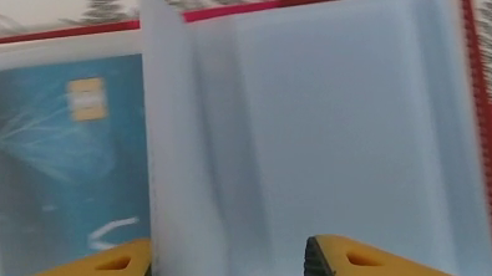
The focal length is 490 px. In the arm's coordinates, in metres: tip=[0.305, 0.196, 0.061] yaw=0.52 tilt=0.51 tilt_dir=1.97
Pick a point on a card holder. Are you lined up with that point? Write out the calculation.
Card holder: pixel (483, 161)
Spot straight below the gripper: (227, 213)
Offset right in the picture: about 0.080 m
Offset up in the picture: about 0.012 m
Picture right, in the arm's axes = (cos(yaw), sin(yaw)) = (cos(0.52), sin(0.52)) = (0.868, 0.497)
Picture up, in the arm's axes = (-sin(yaw), cos(yaw)) = (-0.497, 0.868)
Move = offset right * picture right + offset up * picture up = 0.080 * (0.868, 0.497) + 0.012 * (-0.497, 0.868) = (0.063, 0.050) m
Target = tip + move = (0.305, 0.196) + (0.063, 0.050) = (0.368, 0.246) m
Distance to move = sqrt(0.063^2 + 0.050^2) = 0.080 m
Lined up (within 0.02 m)? 0.080 >= 0.02, so no
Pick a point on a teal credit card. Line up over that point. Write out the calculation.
Teal credit card: pixel (61, 161)
Spot straight below the gripper: (227, 213)
Offset right in the picture: about -0.044 m
Offset up in the picture: about 0.015 m
Picture right, in the arm's axes = (cos(yaw), sin(yaw)) = (cos(0.52), sin(0.52)) = (0.868, 0.497)
Picture up, in the arm's axes = (-sin(yaw), cos(yaw)) = (-0.497, 0.868)
Move = offset right * picture right + offset up * picture up = -0.044 * (0.868, 0.497) + 0.015 * (-0.497, 0.868) = (-0.046, -0.009) m
Target = tip + move = (0.305, 0.196) + (-0.046, -0.009) = (0.259, 0.187) m
Distance to move = sqrt((-0.046)^2 + (-0.009)^2) = 0.047 m
Lined up to begin with (within 0.02 m)? 0.047 >= 0.02, so no
